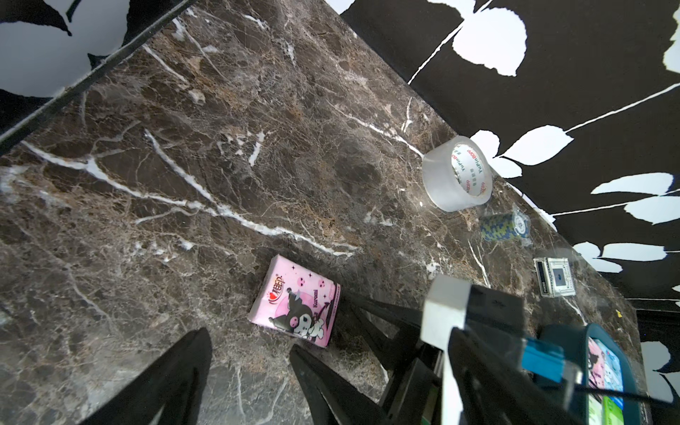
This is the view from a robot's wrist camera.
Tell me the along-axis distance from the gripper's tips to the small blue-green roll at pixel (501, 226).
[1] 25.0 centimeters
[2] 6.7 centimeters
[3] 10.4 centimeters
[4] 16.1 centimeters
[1]
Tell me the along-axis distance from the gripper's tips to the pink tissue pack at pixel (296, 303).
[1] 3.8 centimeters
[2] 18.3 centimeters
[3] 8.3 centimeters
[3]
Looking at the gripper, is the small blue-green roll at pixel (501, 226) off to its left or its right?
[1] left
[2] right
[2]
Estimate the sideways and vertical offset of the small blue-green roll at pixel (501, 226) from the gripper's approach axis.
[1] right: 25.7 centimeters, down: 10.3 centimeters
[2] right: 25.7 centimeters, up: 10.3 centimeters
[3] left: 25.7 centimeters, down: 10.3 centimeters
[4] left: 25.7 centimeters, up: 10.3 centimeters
[1]
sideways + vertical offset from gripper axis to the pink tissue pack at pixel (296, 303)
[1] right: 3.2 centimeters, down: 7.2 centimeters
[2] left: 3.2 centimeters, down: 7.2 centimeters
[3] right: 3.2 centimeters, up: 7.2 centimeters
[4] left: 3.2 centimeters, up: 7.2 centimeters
[2]
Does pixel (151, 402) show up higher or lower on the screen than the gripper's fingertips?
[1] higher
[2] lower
[2]
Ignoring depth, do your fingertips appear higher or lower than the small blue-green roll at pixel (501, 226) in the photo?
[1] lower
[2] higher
[1]
